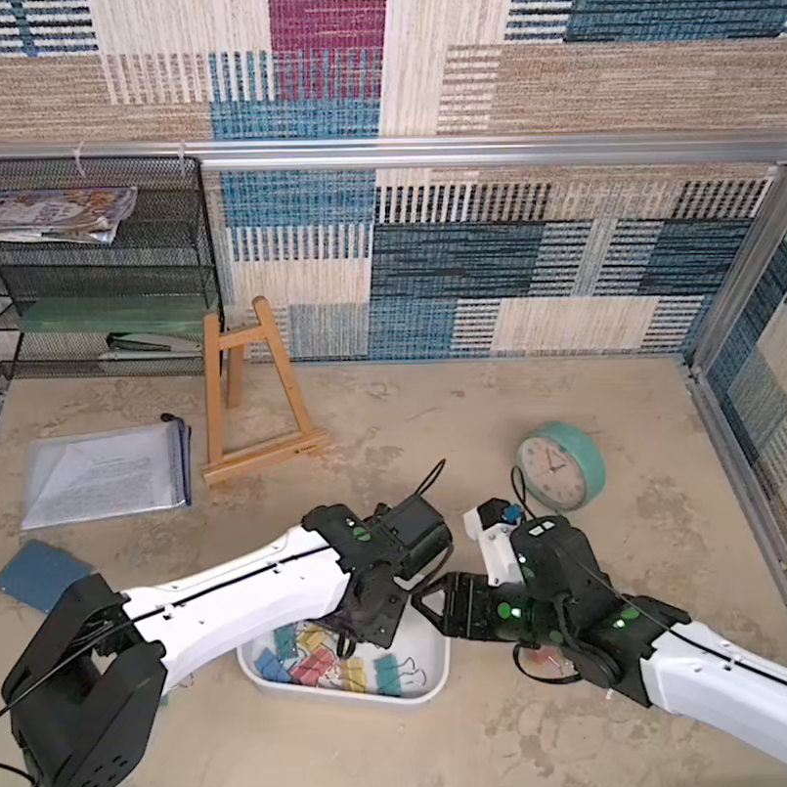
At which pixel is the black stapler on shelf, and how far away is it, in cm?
(118, 344), 112.7 cm
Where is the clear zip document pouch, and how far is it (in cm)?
(78, 477), 108.4 cm
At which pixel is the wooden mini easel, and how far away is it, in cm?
(220, 464), 104.3 cm
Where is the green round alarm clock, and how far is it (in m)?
(561, 464), 0.990 m
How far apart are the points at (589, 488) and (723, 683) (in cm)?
43.7
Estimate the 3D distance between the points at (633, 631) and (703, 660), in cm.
6.6
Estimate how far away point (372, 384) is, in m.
1.202
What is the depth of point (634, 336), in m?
1.240
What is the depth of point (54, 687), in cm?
49.7
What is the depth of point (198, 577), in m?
0.537
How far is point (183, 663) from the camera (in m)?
0.483
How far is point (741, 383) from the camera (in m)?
1.162
